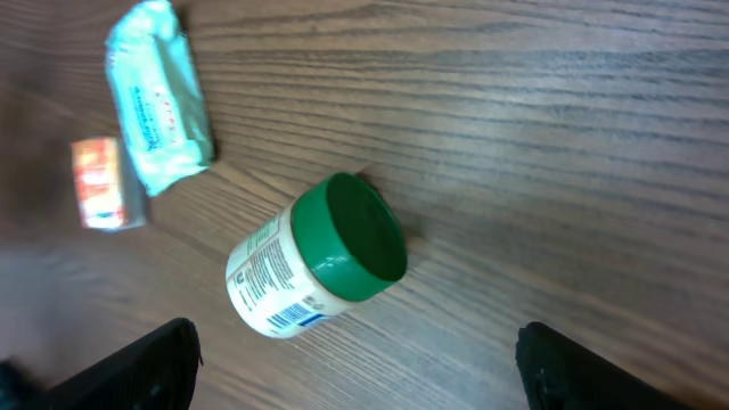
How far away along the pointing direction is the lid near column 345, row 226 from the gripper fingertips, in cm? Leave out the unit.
8.0
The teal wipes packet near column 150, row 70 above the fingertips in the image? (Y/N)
Y
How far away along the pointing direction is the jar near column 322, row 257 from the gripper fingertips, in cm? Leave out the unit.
6.9
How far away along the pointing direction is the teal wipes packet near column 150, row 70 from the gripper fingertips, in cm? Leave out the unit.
19.8
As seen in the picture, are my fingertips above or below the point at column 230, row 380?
above
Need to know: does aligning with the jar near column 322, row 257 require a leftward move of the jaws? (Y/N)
Y
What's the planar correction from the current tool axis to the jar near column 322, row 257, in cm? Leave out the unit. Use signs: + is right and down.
(-1.8, 2.0)
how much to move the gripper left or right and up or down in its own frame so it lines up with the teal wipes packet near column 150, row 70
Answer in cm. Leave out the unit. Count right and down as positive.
(-14.8, -5.0)
